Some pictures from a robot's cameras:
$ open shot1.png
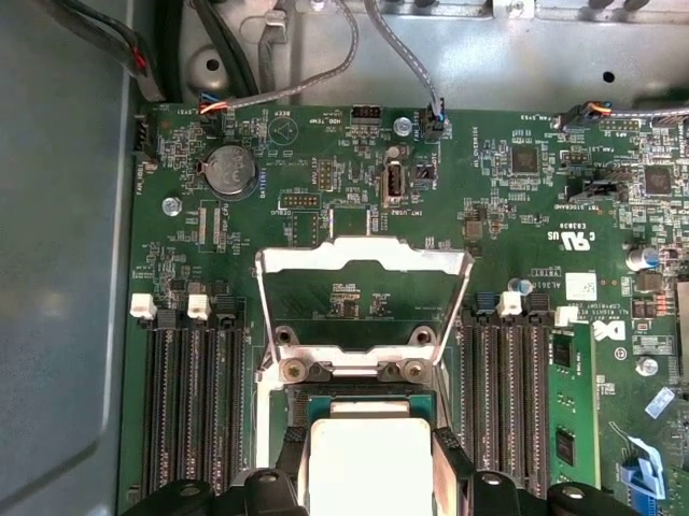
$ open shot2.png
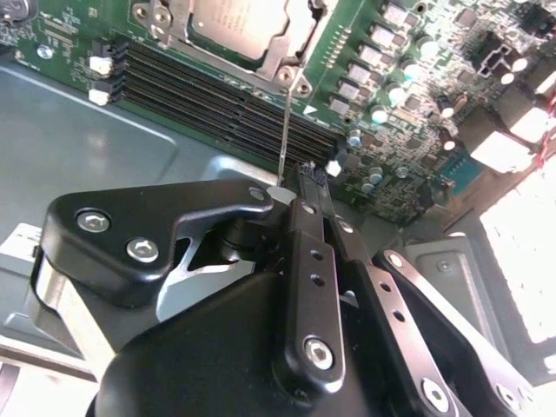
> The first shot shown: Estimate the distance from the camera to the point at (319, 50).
~0.197 meters
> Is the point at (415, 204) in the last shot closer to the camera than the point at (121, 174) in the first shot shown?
nope
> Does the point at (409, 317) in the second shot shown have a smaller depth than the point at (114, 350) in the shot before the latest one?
yep
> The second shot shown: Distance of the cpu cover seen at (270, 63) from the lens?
~0.179 meters
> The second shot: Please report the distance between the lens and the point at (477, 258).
~0.181 meters
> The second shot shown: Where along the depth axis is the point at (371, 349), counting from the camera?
~0.078 meters
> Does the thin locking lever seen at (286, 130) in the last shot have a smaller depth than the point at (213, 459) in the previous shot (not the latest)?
nope
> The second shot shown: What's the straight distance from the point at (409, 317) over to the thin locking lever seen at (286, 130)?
~0.145 meters
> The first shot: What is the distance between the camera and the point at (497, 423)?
~0.166 meters
